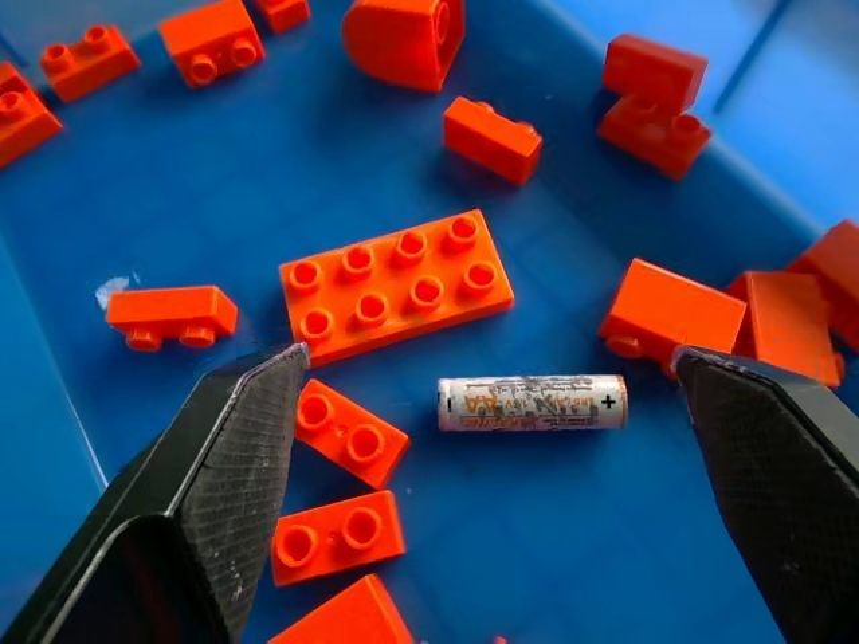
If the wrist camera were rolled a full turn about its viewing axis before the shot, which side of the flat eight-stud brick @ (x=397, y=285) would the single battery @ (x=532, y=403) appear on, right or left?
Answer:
right
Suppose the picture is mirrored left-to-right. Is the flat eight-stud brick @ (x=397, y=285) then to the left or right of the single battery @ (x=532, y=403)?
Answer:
right
